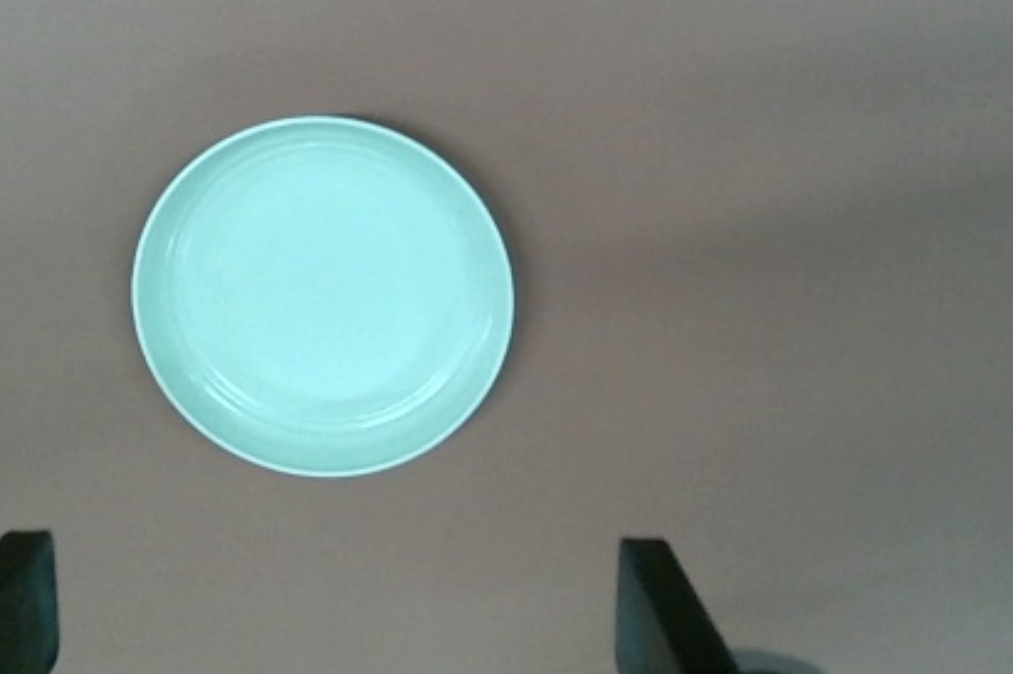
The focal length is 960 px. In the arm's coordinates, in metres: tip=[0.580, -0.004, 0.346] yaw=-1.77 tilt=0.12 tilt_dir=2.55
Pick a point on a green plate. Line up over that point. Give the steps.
Green plate: pixel (324, 297)
Where the gripper would land: (412, 176)
Error right in the picture ~ -0.047 m
Error up in the picture ~ -0.069 m
Picture right, in the arm's axes = (cos(yaw), sin(yaw)) = (cos(-1.77), sin(-1.77)) = (-0.198, -0.980)
Picture up, in the arm's axes = (-sin(yaw), cos(yaw)) = (0.980, -0.198)
Move = error right * picture right + error up * picture up = -0.047 * (-0.198, -0.980) + (-0.069) * (0.980, -0.198) = (-0.058, 0.060) m
Goal = tip + move = (0.580, -0.004) + (-0.058, 0.060) = (0.522, 0.056) m
Distance to move = sqrt((-0.058)**2 + 0.060**2) = 0.083 m
Already lined up (within 0.02 m)? 0.083 >= 0.02, so no
